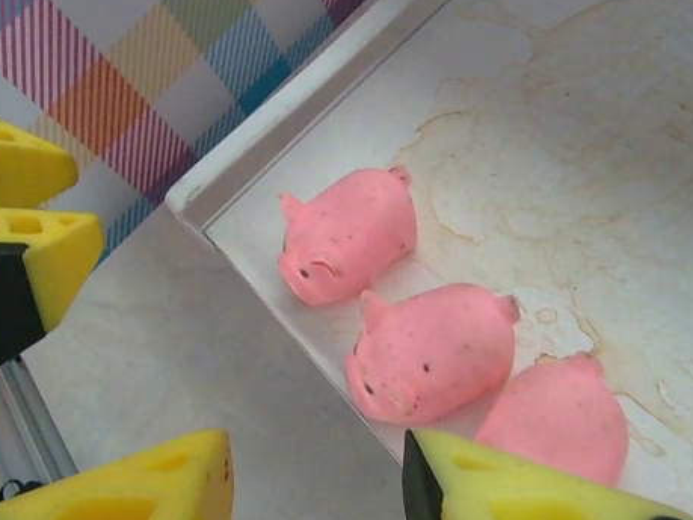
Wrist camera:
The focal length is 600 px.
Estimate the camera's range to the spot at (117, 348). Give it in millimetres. I'd estimate 642 millimetres.
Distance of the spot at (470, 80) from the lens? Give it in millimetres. About 210 millimetres.
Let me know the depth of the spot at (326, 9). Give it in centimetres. Roughly 78.7 centimetres.
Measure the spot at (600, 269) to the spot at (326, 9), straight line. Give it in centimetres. That's roughly 71.3 centimetres.
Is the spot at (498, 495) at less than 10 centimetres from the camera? Yes
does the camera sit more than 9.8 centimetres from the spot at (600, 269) Yes
